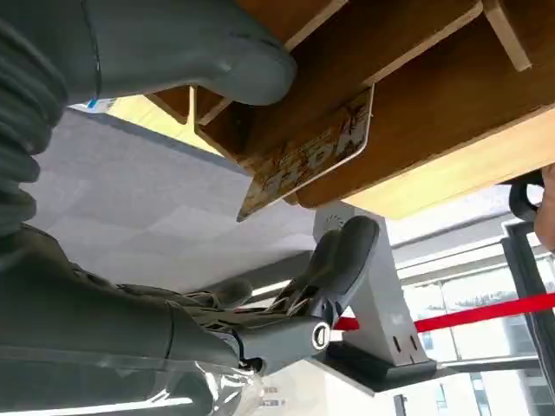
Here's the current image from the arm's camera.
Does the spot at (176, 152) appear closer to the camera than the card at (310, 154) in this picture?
No.
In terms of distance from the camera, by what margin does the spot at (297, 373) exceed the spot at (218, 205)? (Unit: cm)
90 centimetres more distance.
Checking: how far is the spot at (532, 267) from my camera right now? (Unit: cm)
Roughly 291 centimetres.
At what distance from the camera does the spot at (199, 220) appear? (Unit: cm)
About 248 centimetres.
